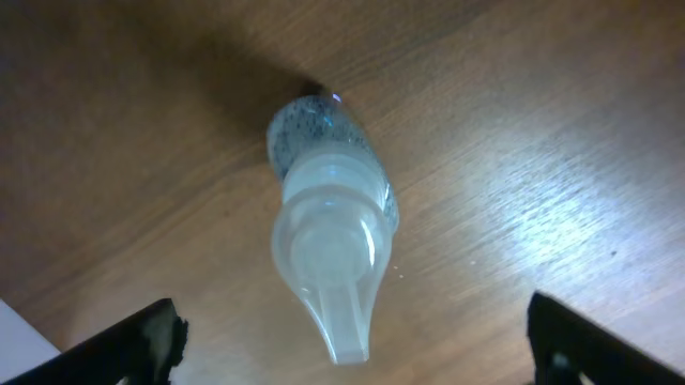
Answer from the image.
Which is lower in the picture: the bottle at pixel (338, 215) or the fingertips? The fingertips.
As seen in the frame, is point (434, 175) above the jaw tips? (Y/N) Y.
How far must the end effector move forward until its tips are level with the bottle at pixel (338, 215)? Approximately 0.9 inches.
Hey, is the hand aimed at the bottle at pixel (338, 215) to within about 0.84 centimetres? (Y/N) N.
